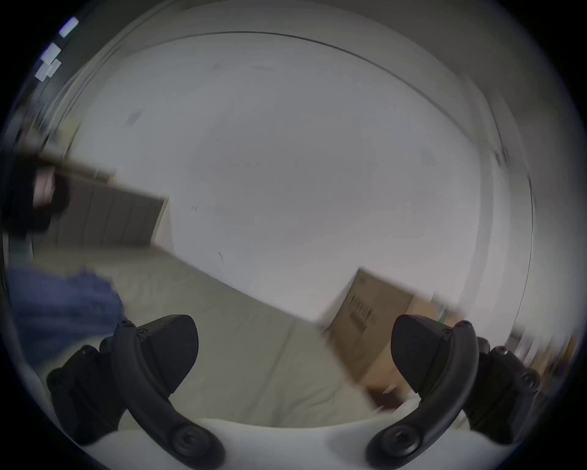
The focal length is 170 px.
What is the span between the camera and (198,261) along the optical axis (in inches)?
43.78

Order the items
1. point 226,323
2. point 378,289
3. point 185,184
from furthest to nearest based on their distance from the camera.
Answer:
point 185,184 > point 378,289 > point 226,323

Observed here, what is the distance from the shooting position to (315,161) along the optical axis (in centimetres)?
116.8

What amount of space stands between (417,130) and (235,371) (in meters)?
2.154

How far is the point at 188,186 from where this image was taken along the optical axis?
111.2cm

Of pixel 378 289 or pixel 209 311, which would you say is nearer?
pixel 209 311

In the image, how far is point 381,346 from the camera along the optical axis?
59.1 cm

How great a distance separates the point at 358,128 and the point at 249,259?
1.328 m

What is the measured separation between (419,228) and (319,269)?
0.903 m

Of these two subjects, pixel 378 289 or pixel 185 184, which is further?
pixel 185 184

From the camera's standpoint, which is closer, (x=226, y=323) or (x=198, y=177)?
(x=226, y=323)

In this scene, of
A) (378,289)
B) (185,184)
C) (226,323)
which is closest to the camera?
(226,323)

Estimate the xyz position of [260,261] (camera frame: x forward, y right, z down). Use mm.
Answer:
(1142, -221, 177)

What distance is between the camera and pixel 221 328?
2.034 feet

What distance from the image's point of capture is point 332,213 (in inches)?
46.08

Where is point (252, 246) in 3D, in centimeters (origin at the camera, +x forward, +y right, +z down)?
(114.1, -27.6, 7.7)

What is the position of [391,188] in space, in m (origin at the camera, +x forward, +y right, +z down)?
(1.187, 0.768, -0.366)

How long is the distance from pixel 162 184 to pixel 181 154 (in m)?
0.277

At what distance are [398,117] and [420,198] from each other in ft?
2.630

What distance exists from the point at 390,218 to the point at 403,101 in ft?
4.359

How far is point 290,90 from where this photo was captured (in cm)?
115.8

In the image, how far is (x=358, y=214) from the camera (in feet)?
3.863

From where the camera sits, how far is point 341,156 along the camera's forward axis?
1.176m
